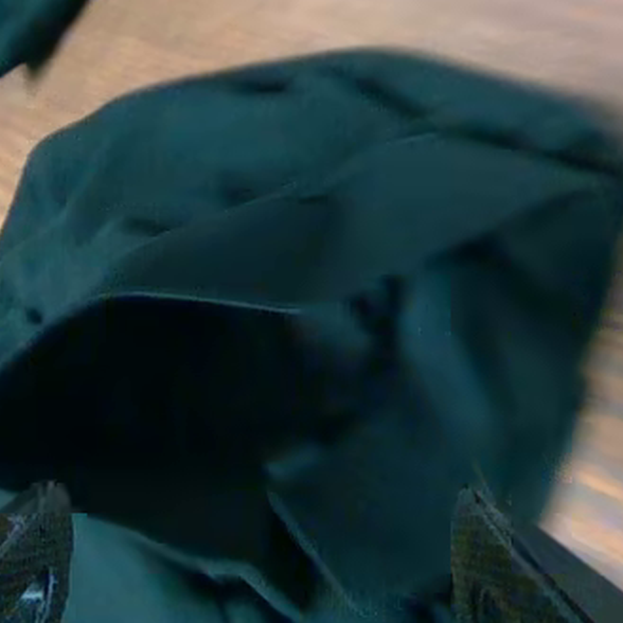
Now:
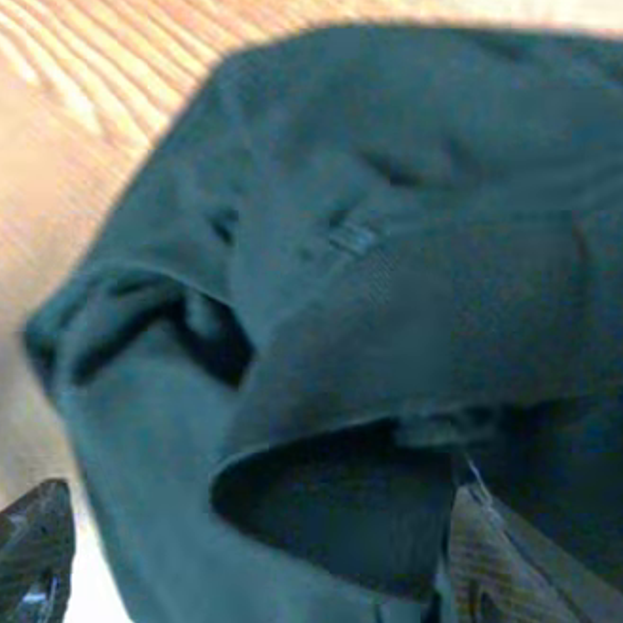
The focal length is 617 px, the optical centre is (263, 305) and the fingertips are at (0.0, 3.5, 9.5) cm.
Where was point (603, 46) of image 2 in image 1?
[355, 60]
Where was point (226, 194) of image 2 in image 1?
[44, 281]
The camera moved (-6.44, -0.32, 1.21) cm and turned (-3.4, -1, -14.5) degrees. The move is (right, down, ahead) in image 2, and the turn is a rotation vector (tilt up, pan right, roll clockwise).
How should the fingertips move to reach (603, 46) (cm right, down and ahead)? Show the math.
In image 1: (355, 60)
Lens distortion: small
Corrected for the turn = (355, 60) rotated by (3.4, 1, 14.5) degrees = (433, 49)
Disparity in x = 433 − 603 = -170 px
Pixels from centre = 433 − 263 = 170 px
Depth = (focal length × move right − pixels from centre × move ahead) ÷ disparity = (617 × (-6.44) − 170 × 1.21) ÷ (-170) = (-3973.48 − 205.7) ÷ (-170) = -4179.18 ÷ (-170) = 24.6 cm
Right of the camera ≈ 13.7 cm
Down from the camera ≈ -10.5 cm
From the fingertips = (right, down, depth) − fingertips = (13.7, -10.5, 24.6) − (0.0, 3.5, 9.5) = (13.7, -14.0, 15.1) cm
Between the fingers? no
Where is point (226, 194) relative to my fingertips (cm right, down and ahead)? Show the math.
In image 1: (44, 281)
Lens distortion: small
Corrected for the turn = (44, 281) rotated by (3.4, 1, 14.5) degrees = (72, 192)
Disparity in x = 72 − 226 = -154 px
Pixels from centre = 72 − 263 = -191 px
Depth = (focal length × move right − pixels from centre × move ahead) ÷ disparity = (617 × (-6.44) − (-191) × 1.21) ÷ (-154) = (-3973.48 − (-231.11)) ÷ (-154) = -3742.37 ÷ (-154) = 24.3 cm
Right of the camera = (x − centre x) × depth ÷ focal length = (226 − 263) × 24.3 ÷ 617 = -1.5 cm
Down from the camera = (y − centre y) × depth ÷ focal length = (194 − 305) × 24.3 ÷ 617 = -4.4 cm
From the fingertips = (right, down, depth) − fingertips = (-1.5, -4.4, 24.3) − (0.0, 3.5, 9.5) = (-1.5, -7.9, 14.8) cm
Between the fingers? no
